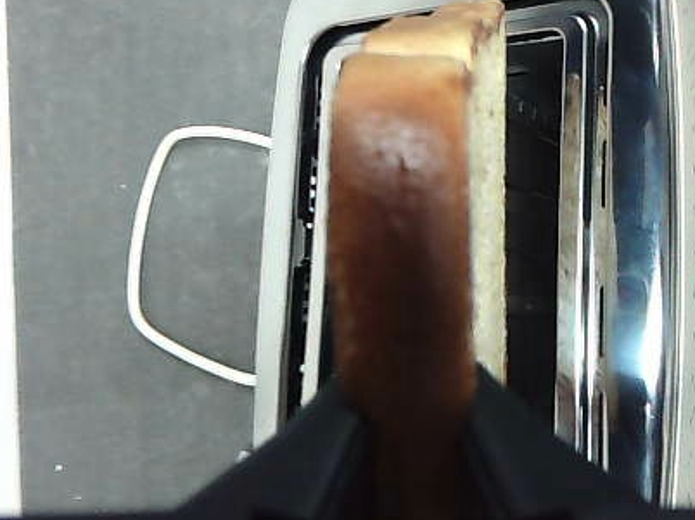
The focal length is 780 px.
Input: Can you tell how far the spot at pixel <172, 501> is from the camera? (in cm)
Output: approximately 59.1 cm
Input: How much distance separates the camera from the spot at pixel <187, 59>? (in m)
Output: approximately 0.602 m
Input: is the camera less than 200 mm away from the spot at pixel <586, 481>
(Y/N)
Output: Y
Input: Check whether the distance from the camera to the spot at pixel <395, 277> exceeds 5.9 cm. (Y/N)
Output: Y
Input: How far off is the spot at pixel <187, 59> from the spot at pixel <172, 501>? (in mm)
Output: approximately 325 mm
